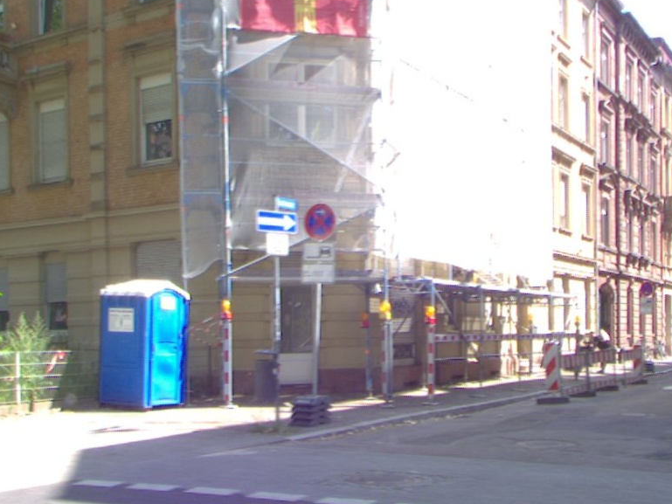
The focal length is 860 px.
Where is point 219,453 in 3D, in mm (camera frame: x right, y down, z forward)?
(-1450, 2415, 10480)

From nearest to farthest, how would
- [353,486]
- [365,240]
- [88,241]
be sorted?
[353,486]
[365,240]
[88,241]

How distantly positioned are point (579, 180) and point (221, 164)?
71.7 feet

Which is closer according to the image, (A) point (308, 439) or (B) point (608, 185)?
(A) point (308, 439)

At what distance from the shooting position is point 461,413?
17172 mm

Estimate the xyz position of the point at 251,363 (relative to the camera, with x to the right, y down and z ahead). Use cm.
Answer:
(-188, 238, 1880)

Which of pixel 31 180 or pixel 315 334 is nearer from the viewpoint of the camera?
pixel 315 334

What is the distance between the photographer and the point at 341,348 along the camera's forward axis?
63.1ft

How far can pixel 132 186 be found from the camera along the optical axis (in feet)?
66.7

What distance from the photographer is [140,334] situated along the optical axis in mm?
15173

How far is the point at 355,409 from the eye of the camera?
16242 millimetres

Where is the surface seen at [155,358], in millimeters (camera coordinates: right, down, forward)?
(-3220, 1849, 15262)

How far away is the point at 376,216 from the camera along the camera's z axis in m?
17.4

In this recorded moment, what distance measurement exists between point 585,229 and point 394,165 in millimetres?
17627

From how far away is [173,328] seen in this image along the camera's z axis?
15.6 metres

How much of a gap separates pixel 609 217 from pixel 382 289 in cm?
2330

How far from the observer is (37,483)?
8.42m

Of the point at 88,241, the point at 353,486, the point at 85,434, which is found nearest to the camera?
the point at 353,486

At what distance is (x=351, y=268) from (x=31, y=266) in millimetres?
8667

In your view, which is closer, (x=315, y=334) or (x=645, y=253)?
(x=315, y=334)

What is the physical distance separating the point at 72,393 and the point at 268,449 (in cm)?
584

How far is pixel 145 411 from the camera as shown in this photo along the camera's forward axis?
15.0 metres

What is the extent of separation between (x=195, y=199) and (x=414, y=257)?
16.4 feet
